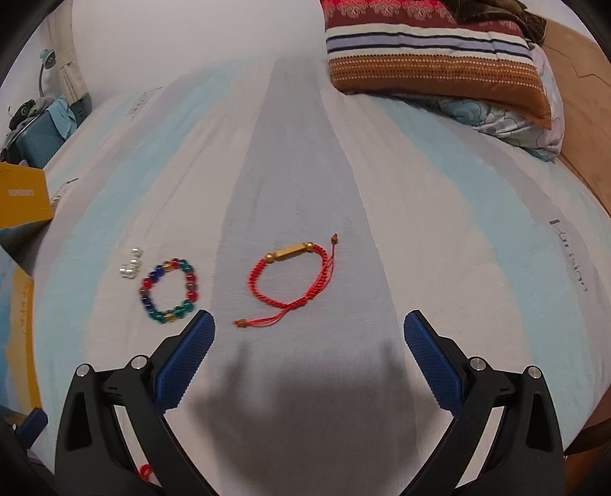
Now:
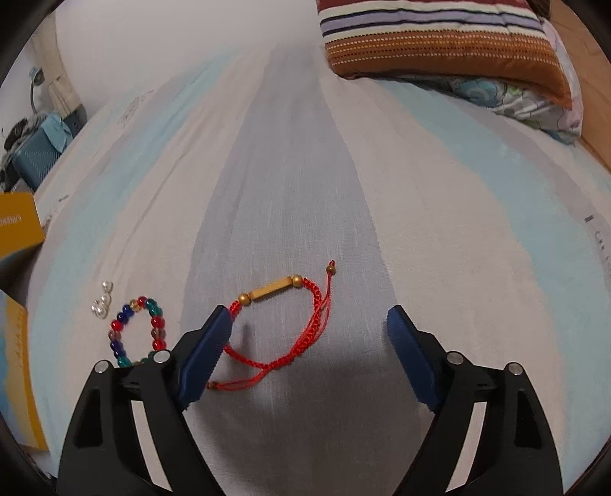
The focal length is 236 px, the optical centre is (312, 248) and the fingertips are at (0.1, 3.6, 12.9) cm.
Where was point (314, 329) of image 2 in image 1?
[322, 279]
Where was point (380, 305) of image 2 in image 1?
[372, 267]
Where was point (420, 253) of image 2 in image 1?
[401, 235]
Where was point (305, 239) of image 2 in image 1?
[315, 219]
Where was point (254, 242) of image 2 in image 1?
[275, 220]
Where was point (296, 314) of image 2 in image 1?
[309, 269]
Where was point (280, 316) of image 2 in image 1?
[297, 270]
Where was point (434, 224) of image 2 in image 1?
[413, 216]
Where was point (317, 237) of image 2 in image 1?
[324, 218]
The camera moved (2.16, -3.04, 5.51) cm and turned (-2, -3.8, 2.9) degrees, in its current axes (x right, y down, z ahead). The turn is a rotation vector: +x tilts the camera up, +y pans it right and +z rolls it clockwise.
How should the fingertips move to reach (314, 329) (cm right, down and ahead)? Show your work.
Same point in image 1: (322, 279)
Lens distortion: small
Without the rotation = (322, 279) rotated by (2, 3.8, -2.9) degrees = (339, 270)
Parallax in y = 270 - 329 = -59 px
Pixels from centre = 270 - 248 = 22 px
Depth = (focal length * move down - pixels from centre * move ahead) / parallax = (236 * (-3.04) - 22 * 5.51) / (-59) = (-717.44 - 121.22) / (-59) = -838.66 / (-59) = 14.2 cm
Right of the camera ≈ 0.1 cm
Down from the camera ≈ 5.1 cm
From the fingertips = (right, down, depth) - fingertips = (0.1, 5.1, 14.2) - (0.1, 3.6, 12.9) = (0.0, 1.5, 1.3) cm
Would the fingertips close on that exact spot? maybe
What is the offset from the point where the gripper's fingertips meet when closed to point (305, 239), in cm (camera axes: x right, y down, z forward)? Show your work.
Same point in image 1: (315, 219)
Lens distortion: small
Without the rotation = (315, 219) rotated by (2, 3.8, -2.9) degrees = (329, 210)
Parallax in y = 210 - 239 = -29 px
Pixels from centre = 210 - 248 = -38 px
Depth = (focal length * move down - pixels from centre * move ahead) / parallax = (236 * (-3.04) - (-38) * 5.51) / (-29) = (-717.44 - (-209.38)) / (-29) = -508.06 / (-29) = 17.5 cm
Right of the camera = (x - centre x) * depth / focal length = (305 - 312) * 17.5 / 236 = -0.5 cm
Down from the camera = (y - centre y) * depth / focal length = (239 - 248) * 17.5 / 236 = -0.7 cm
From the fingertips = (right, down, depth) - fingertips = (-0.5, -0.7, 17.5) - (0.1, 3.6, 12.9) = (-0.6, -4.3, 4.6) cm
Would the fingertips close on that exact spot? no
